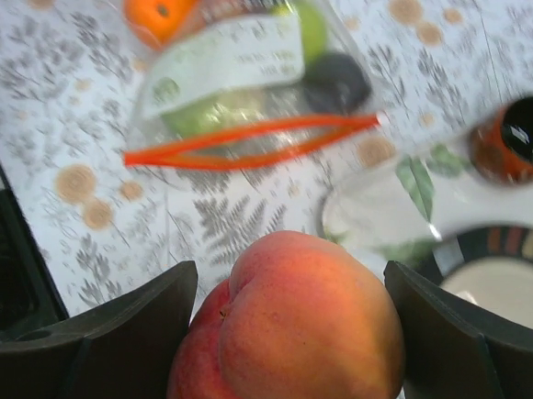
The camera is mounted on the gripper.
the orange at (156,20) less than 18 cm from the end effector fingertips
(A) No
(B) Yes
A
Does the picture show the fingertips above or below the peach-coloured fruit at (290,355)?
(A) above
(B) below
A
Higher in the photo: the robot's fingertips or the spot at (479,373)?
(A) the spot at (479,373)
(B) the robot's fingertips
B
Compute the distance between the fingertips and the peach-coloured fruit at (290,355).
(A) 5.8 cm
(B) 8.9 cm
A
